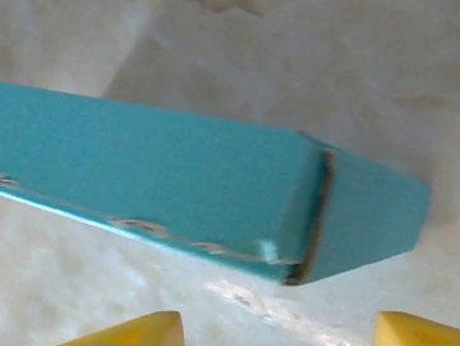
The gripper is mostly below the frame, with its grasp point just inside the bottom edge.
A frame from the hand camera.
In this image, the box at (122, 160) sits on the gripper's left.
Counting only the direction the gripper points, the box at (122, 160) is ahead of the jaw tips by 0.026 meters.
